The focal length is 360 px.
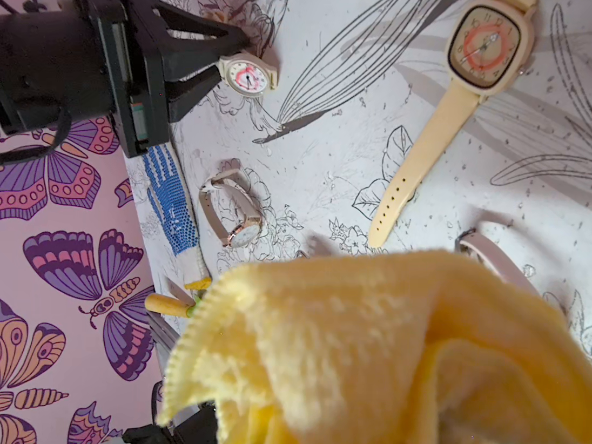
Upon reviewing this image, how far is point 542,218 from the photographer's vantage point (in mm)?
148

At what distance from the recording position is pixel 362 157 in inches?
8.75

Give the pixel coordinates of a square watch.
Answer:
(485, 45)

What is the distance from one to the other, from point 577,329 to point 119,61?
0.264 metres

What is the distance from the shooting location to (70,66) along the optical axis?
0.210 m

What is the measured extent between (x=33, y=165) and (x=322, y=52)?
588 millimetres

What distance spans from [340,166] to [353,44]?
0.072 metres

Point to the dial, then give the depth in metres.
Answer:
[244,78], 0.266 metres

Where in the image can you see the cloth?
[374, 358]

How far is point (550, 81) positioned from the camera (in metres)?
0.131

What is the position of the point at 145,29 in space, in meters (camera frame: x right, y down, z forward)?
(-0.087, -0.107, 0.225)

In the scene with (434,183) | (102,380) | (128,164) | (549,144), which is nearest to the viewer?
(549,144)

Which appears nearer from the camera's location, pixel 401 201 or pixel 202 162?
pixel 401 201

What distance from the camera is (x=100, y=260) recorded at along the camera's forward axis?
0.722 m

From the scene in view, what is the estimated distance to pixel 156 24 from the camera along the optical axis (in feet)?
0.759

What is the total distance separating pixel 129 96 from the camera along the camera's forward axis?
0.230m

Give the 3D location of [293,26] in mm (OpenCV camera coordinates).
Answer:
(0, -122, 238)

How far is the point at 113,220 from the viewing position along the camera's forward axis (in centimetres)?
72.2

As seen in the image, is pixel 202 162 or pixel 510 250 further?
pixel 202 162

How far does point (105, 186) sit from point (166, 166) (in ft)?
0.934
